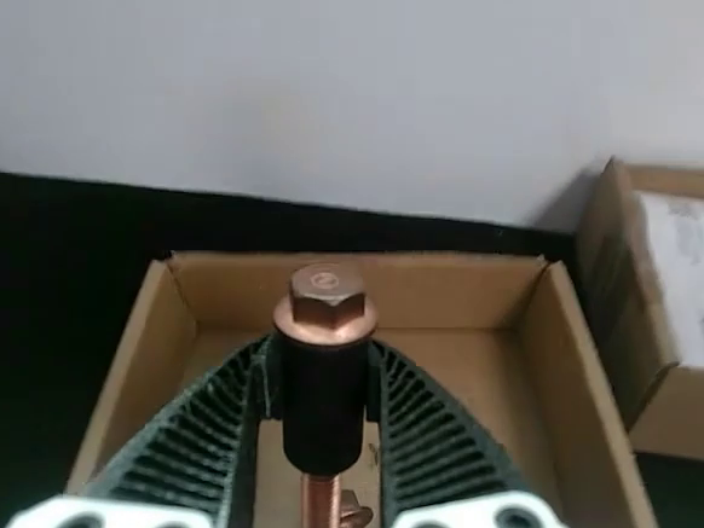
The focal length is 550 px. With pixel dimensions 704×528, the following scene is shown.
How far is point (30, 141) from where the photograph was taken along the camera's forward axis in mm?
299

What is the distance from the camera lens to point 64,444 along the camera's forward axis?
0.668 ft

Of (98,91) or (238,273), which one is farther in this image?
(98,91)

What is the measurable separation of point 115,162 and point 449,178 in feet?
0.592

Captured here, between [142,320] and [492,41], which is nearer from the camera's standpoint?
[142,320]

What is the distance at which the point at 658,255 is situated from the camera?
22.1cm

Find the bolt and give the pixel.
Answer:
(324,307)

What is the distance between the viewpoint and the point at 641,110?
0.235 metres

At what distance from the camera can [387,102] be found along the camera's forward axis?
0.819 feet

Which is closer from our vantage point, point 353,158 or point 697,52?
point 697,52

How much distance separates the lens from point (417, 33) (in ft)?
0.744

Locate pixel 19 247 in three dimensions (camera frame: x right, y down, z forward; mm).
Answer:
(-171, -9, 279)

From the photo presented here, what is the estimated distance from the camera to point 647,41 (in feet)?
0.709

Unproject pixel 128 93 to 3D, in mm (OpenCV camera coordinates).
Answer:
(-110, -84, 268)

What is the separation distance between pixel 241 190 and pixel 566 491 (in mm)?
208

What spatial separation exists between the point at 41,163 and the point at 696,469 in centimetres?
34.3

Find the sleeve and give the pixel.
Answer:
(321,416)

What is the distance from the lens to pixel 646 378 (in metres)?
0.185

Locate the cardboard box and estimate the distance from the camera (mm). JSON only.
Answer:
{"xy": [563, 366], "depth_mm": 197}

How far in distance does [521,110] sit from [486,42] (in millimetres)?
35
